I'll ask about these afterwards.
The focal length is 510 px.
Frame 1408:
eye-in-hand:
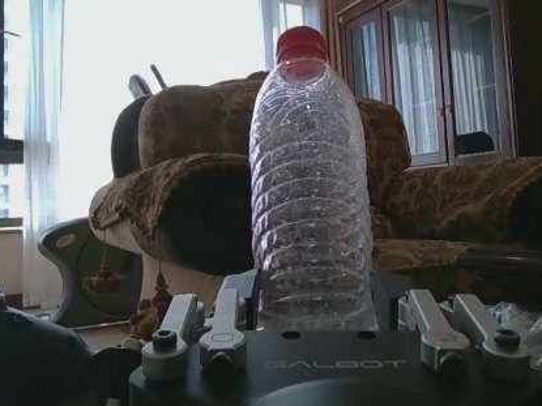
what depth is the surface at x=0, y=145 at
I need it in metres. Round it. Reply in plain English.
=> 3.0 metres from the camera.
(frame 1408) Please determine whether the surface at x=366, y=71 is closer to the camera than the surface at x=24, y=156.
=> Nope
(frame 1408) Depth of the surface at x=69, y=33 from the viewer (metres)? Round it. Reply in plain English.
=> Depth: 3.1 metres.
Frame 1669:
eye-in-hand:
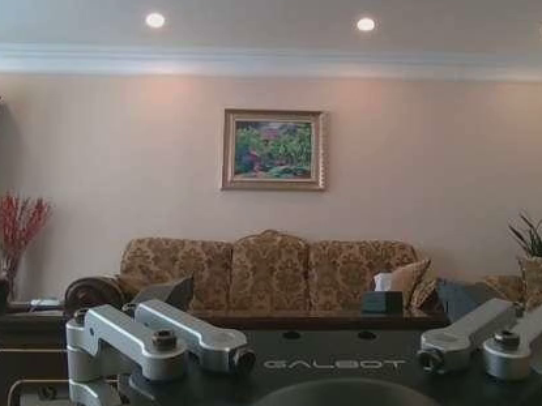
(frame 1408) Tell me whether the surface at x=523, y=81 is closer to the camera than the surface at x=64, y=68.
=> Yep
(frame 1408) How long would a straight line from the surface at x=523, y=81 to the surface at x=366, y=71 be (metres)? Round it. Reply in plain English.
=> It's about 1.3 metres.
